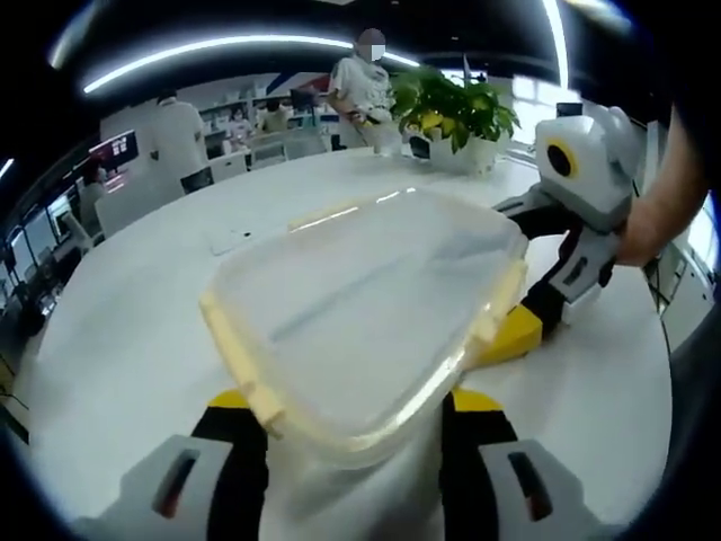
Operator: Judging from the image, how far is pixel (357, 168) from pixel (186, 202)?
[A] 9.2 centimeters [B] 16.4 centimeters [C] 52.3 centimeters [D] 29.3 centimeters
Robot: C
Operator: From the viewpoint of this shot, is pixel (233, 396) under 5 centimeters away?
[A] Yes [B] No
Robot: B
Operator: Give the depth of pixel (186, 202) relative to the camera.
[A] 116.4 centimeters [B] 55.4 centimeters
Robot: B
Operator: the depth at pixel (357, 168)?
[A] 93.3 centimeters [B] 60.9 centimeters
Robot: B
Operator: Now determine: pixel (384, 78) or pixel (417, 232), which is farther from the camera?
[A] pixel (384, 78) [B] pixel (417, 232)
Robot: A
